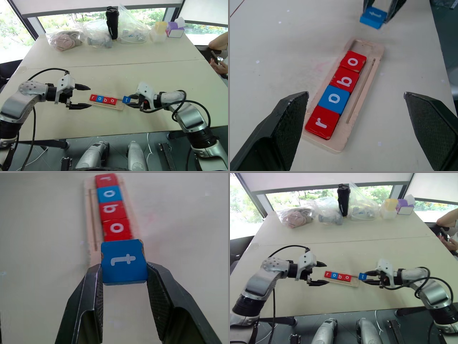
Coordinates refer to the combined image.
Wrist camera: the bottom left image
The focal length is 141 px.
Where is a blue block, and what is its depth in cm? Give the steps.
Pixel: (124, 262)
Edges: (101, 264), (145, 260)
Span in pixels = √((145 - 101)² + (264 - 260)²) = 44 px
Physical span ≈ 3.1 cm
Depth = focal length · physical span / span in pixels = 141 · 3.1 / 44 = 9.9 cm
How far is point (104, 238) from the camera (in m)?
0.16
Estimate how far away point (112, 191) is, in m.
0.20
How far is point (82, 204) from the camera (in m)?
0.21
